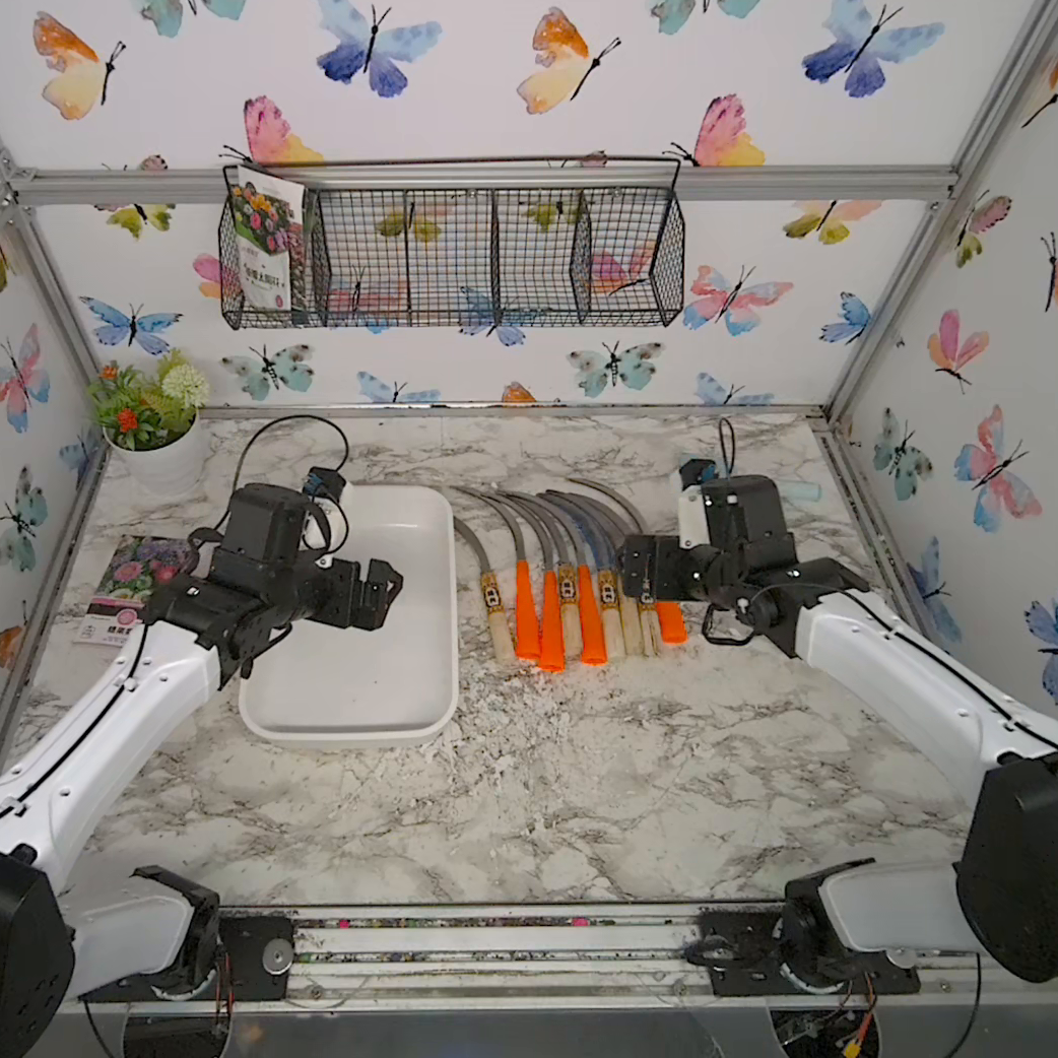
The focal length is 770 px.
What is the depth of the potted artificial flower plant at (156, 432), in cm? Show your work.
Endpoints: (146, 368), (165, 495)
Physical span ≈ 18.4 cm
Span in the image = √((165 − 146)² + (495 − 368)²) = 128 px
Distance from the camera = focal length × physical span / span in the image = 770 × 18.4 / 128 = 110.7 cm
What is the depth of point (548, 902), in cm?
79.0
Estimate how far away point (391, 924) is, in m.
0.780
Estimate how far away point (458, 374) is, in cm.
124.1
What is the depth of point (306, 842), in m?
0.829
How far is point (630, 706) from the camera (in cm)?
92.3
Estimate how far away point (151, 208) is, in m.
1.005
